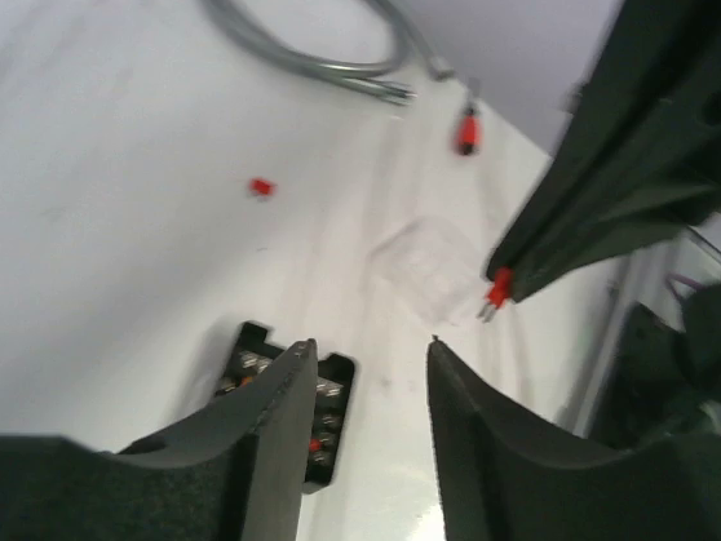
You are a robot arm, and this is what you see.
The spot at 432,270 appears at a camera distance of 47cm.
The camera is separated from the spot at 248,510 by 8cm.
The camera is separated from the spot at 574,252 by 18cm.
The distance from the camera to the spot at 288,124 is 50cm.
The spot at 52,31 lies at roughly 44cm from the camera.
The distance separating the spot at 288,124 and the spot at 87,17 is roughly 20cm.
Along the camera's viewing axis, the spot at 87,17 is 47cm out.
